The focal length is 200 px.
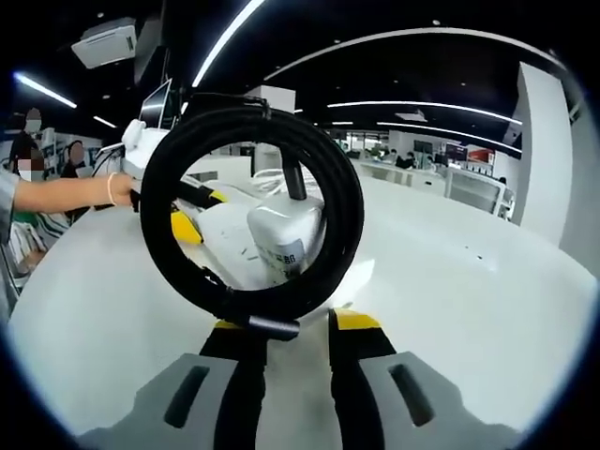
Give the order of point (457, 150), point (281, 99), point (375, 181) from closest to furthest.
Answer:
point (375, 181)
point (457, 150)
point (281, 99)

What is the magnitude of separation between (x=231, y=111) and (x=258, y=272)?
115 millimetres

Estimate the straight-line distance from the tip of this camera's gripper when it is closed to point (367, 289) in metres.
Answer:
0.055

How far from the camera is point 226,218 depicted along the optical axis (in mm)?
213

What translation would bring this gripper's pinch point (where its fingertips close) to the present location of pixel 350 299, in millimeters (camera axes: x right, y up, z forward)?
(29, -3, 17)

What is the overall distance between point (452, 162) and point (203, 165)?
475.1cm

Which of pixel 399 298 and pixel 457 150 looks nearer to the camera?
pixel 399 298

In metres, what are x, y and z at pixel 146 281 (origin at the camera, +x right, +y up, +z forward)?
(-0.139, -0.052, 0.137)

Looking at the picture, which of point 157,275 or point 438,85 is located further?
point 438,85

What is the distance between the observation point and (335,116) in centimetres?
460.9

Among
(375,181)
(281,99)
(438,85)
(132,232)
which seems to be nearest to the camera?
(132,232)

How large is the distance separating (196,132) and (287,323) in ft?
0.280

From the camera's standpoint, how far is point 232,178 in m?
2.000

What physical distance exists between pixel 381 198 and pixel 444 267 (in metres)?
0.330

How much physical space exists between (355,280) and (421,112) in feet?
17.715

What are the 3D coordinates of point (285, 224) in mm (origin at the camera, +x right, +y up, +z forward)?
(-6, 0, 95)

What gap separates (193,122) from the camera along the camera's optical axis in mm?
62

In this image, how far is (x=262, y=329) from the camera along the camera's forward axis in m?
0.071

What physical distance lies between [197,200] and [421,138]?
5.294m

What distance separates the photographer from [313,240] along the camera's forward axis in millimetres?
98

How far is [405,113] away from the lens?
3.938 m

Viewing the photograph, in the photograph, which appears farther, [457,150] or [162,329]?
[457,150]

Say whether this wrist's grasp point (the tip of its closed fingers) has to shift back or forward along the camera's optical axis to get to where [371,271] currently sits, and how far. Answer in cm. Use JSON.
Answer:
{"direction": "forward", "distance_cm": 5.2}

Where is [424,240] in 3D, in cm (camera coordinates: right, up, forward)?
(18.5, -2.3, 25.0)

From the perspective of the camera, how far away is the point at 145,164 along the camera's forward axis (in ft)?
0.614

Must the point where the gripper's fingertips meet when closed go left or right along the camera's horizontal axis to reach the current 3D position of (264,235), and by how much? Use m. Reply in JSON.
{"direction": "left", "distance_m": 0.029}

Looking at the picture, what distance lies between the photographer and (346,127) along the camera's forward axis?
457.1 cm
